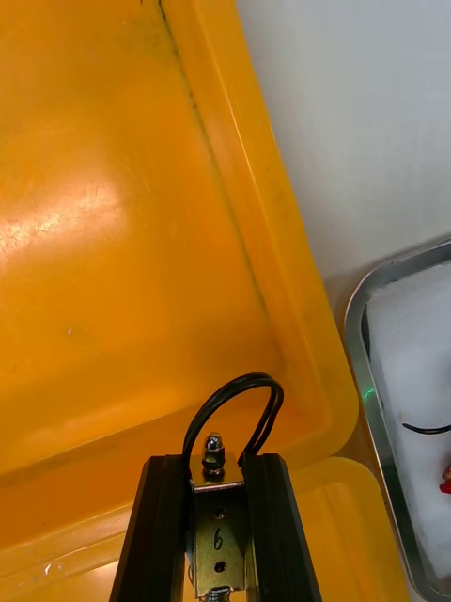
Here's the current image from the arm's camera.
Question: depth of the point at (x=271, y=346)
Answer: 24.0 centimetres

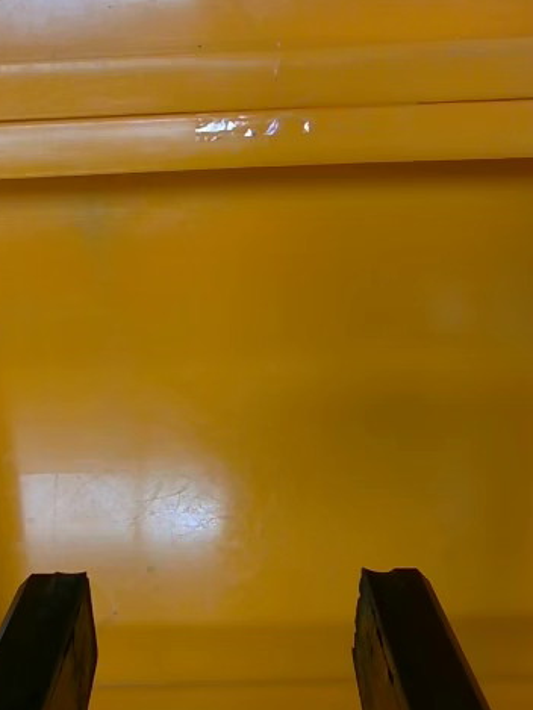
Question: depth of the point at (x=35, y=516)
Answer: 27.7 centimetres

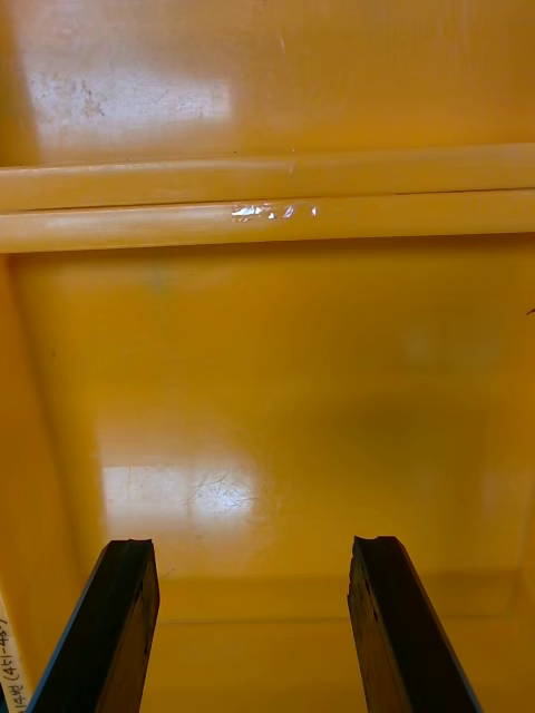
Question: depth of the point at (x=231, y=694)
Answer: 29.2 centimetres

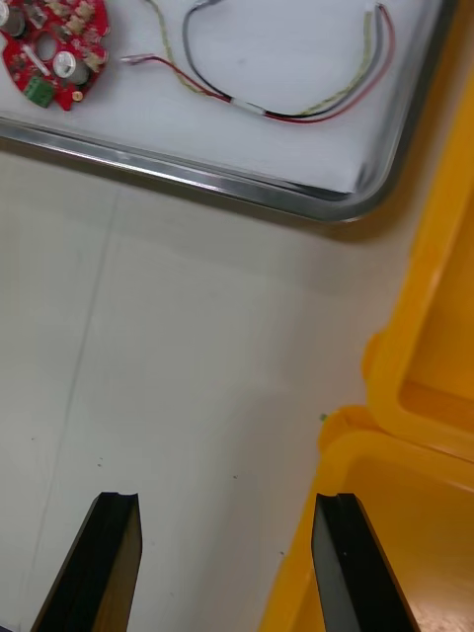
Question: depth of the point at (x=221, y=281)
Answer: 28.0 centimetres

